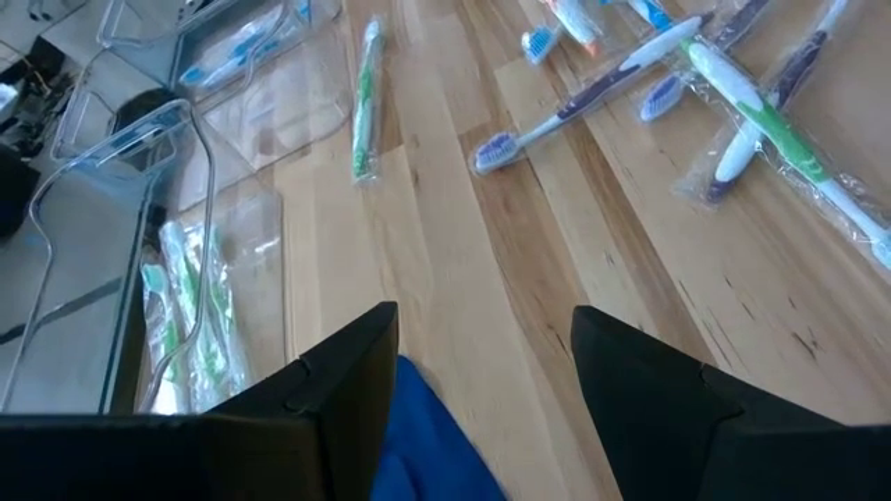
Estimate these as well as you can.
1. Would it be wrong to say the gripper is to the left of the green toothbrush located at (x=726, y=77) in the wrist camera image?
No
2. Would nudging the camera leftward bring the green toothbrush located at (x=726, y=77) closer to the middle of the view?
No
